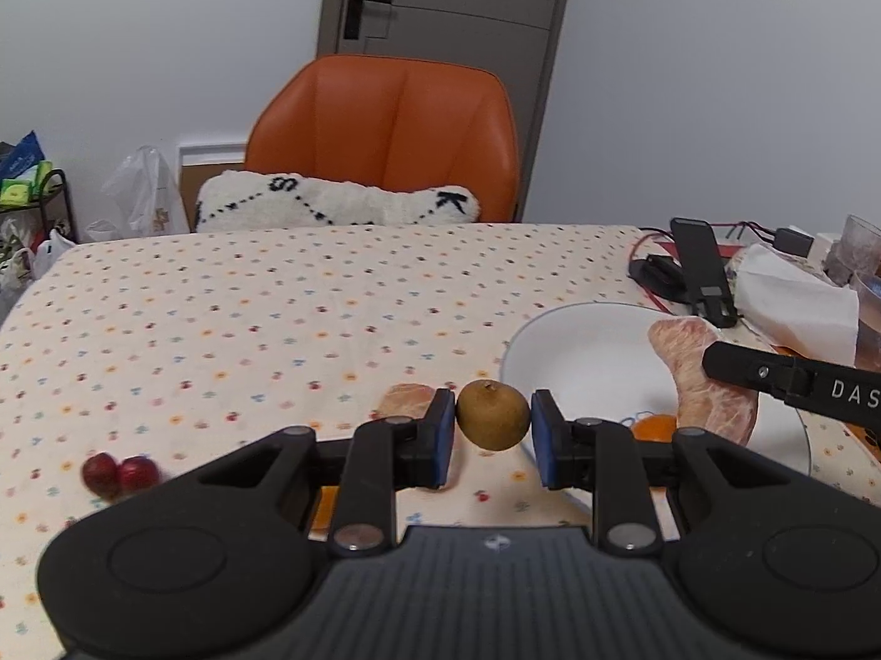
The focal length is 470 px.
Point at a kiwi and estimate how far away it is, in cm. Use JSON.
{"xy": [492, 412], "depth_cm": 14.8}
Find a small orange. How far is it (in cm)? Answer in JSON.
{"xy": [648, 426], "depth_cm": 23.4}
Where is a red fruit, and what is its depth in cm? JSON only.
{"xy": [137, 472], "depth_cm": 16.4}
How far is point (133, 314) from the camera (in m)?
0.283
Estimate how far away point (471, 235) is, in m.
0.501
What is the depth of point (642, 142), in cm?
125.5
